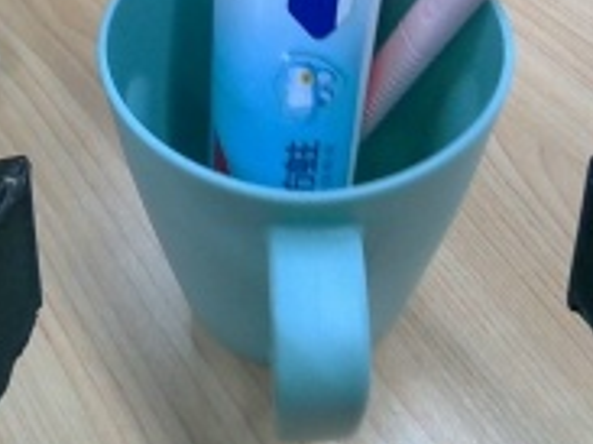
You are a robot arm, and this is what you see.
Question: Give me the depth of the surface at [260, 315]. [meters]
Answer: roughly 0.169 m

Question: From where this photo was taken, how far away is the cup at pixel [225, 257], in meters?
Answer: roughly 0.147 m

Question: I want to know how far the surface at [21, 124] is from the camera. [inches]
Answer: roughly 10.2 in

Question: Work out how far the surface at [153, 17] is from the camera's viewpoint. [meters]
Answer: roughly 0.168 m

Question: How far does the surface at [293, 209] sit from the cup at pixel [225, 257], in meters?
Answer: roughly 0.029 m

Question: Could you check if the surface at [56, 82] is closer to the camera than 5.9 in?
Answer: no

